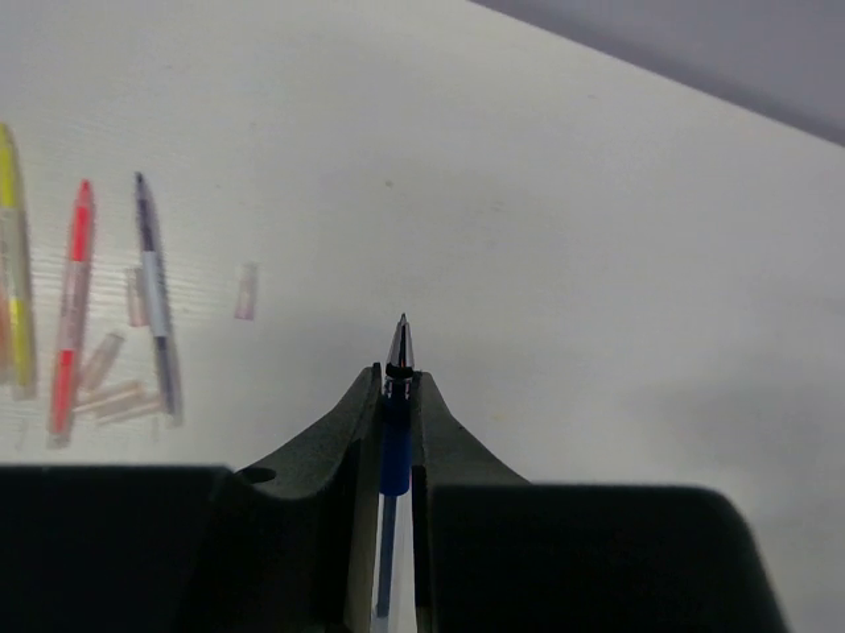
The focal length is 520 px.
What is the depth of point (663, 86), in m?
0.431
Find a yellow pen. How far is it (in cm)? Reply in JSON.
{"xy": [21, 365], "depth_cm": 27.1}
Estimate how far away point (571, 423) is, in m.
0.398
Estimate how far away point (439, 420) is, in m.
0.104
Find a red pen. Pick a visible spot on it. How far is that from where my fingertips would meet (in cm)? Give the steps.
Where the fingertips would meet: at (400, 381), depth ≈ 14.9 cm
Red pen: at (74, 293), depth ≈ 28.0 cm
Forward = object depth − fingertip depth = 28.0 − 14.9 = 13.1 cm
Right of the fingertips ≈ -18.3 cm
Down from the fingertips ≈ -3.2 cm
Distance = √(forward² + right² + down²) = √(13.1² + (-18.3)² + (-3.2)²) = 22.7 cm
